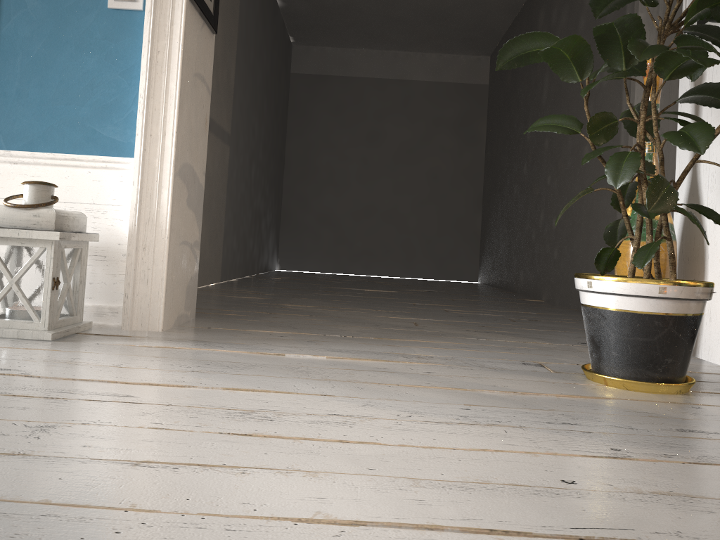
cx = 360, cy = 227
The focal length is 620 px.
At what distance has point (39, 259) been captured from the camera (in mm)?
1880

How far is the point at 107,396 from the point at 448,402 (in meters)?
0.71

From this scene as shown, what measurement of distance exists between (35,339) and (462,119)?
23.1 feet

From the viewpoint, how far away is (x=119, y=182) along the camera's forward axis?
219cm

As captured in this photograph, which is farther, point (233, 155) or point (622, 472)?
point (233, 155)

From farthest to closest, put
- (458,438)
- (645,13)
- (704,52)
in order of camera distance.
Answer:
1. (645,13)
2. (704,52)
3. (458,438)

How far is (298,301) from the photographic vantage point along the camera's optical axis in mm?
3630

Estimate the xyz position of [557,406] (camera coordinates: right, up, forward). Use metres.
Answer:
(0.45, -0.41, 1.42)

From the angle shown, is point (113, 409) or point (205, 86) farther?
point (205, 86)

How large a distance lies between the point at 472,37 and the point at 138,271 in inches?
250

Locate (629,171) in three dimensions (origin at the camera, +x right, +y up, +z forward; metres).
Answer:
(0.70, 0.15, 1.62)

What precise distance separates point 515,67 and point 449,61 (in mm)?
6402

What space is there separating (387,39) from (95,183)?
20.3ft

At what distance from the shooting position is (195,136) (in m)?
2.41

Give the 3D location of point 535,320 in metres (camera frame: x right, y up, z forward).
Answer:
(0.96, -0.51, 3.41)

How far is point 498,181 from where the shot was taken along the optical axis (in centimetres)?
726

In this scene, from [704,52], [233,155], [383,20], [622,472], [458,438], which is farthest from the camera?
[383,20]

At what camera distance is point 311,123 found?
8251mm

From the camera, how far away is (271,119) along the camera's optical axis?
22.8 ft

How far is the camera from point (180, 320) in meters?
2.35

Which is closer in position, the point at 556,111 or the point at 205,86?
the point at 205,86

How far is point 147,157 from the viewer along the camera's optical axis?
216cm

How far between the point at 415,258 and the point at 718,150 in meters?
5.97
